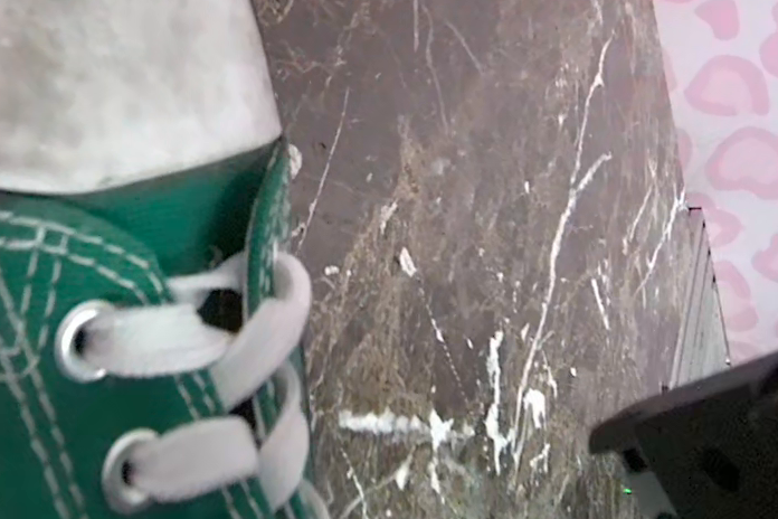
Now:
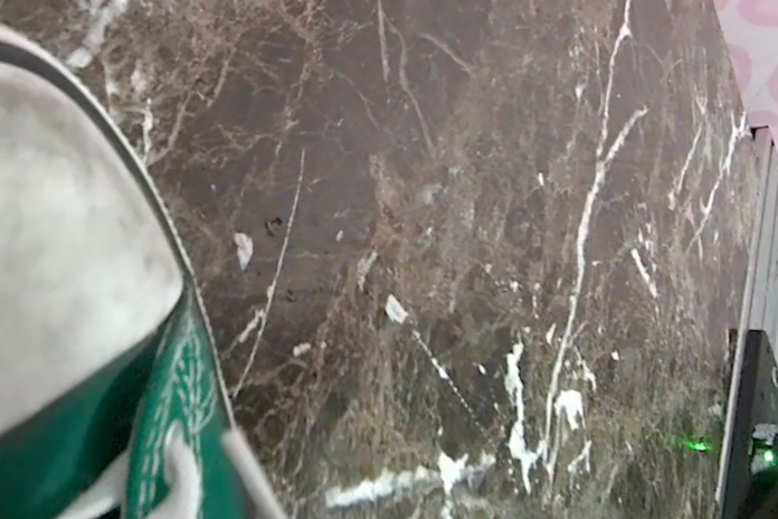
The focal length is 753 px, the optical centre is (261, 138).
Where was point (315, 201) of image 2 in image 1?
[353, 139]
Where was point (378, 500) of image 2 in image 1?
[380, 435]
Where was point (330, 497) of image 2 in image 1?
[342, 417]
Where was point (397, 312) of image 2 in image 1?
[408, 265]
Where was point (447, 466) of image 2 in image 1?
[436, 425]
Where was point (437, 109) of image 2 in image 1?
[452, 92]
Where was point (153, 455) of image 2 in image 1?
[267, 253]
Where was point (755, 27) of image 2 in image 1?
[698, 112]
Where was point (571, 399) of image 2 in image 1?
[537, 399]
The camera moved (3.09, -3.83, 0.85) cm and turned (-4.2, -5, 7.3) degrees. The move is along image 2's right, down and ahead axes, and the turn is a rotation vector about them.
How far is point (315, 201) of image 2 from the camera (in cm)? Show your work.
In image 1: (353, 139)
Lens distortion: small
Without the rotation = (353, 139) rotated by (4.2, 5, -7.3) degrees = (417, 67)
Disparity in y = 67 - 201 = -134 px
Pixels from centre = 67 - 138 = -71 px
Depth = (focal length × move down - pixels from centre × move ahead) / disparity = (753 × (-3.83) - (-71) × 0.85) / (-134) = (-2883.99 - (-60.35)) / (-134) = -2823.64 / (-134) = 21.1 cm
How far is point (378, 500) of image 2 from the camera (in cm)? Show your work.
In image 1: (380, 435)
Lens distortion: small, but non-square pixels can throw off triangulation
Estimated depth ≈ 22.0 cm
